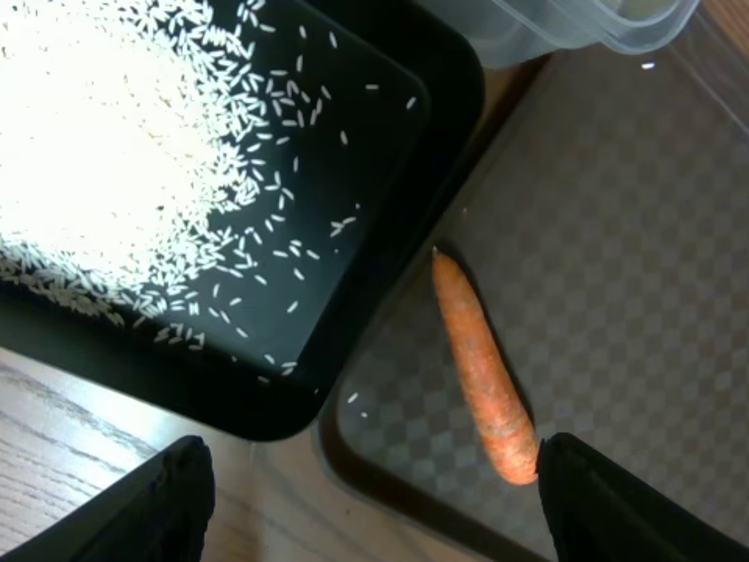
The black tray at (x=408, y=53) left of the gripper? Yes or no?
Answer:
No
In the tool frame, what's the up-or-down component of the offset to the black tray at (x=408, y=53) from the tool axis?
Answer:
6.4 cm up
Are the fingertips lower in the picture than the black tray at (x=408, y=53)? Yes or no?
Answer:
Yes
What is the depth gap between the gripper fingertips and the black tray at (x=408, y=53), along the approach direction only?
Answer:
17.5 cm
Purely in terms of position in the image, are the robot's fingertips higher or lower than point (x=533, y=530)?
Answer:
Higher
